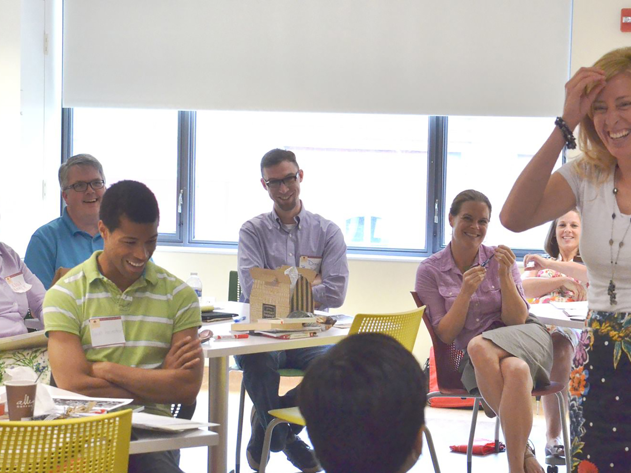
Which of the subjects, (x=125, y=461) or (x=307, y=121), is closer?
(x=125, y=461)

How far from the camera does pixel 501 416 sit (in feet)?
13.3

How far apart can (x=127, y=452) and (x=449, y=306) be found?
8.19 ft

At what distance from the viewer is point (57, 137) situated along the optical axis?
7275 millimetres

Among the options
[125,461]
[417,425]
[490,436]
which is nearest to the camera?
[417,425]

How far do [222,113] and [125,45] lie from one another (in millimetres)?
892

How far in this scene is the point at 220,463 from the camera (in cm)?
369

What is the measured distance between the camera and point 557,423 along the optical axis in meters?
4.90

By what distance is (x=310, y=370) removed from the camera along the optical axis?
1.50m

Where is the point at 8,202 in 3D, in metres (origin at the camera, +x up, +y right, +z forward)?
(0.25, -2.25, 6.70)

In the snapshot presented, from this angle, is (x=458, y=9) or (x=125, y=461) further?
(x=458, y=9)

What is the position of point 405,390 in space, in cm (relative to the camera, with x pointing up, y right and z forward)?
(-24, 14, 145)

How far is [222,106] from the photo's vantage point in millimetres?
6864

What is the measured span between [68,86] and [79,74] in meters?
0.14

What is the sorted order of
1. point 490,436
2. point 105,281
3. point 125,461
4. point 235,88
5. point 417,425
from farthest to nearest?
1. point 235,88
2. point 490,436
3. point 105,281
4. point 125,461
5. point 417,425

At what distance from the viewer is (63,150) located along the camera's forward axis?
735cm

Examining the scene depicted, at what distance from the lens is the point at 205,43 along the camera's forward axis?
6.83 m

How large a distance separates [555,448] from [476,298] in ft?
3.35

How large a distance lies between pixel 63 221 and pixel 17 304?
0.67 meters

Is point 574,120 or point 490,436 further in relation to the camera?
point 490,436

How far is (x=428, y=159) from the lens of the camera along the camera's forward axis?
692 cm

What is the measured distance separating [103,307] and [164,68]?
4.37 metres

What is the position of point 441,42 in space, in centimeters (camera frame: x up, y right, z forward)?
(137, 89, 660)
